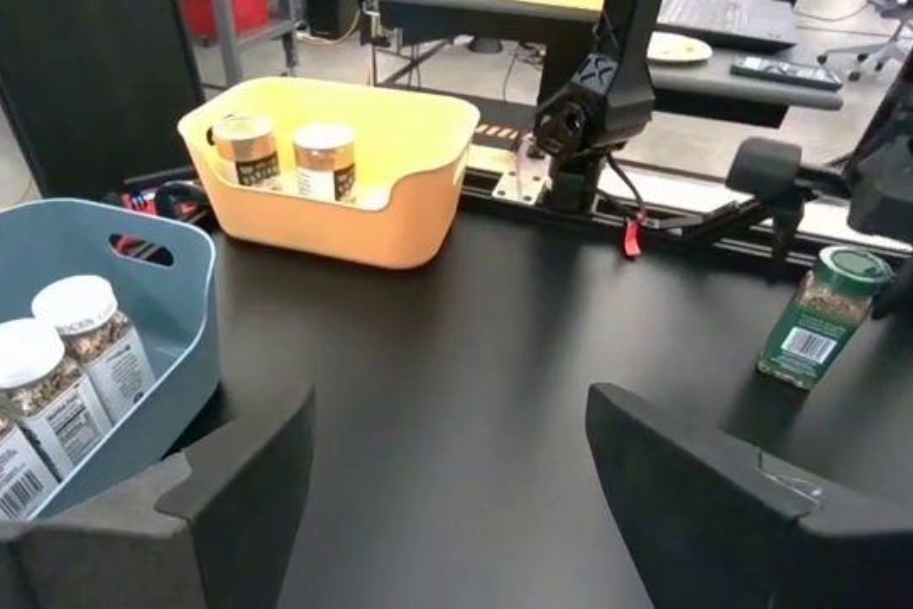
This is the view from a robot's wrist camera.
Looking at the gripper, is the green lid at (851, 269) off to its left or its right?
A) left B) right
B
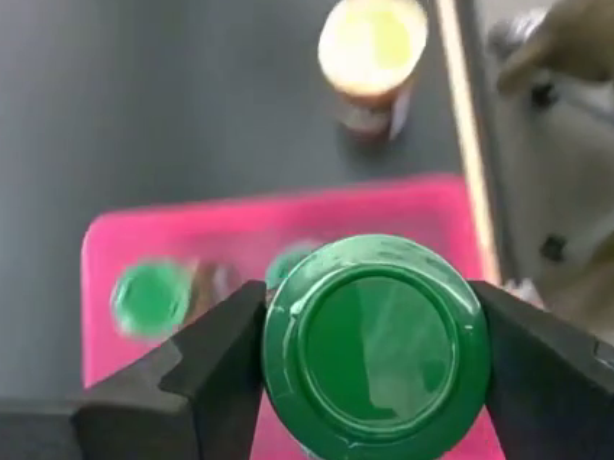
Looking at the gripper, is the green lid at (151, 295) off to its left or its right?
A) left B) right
A
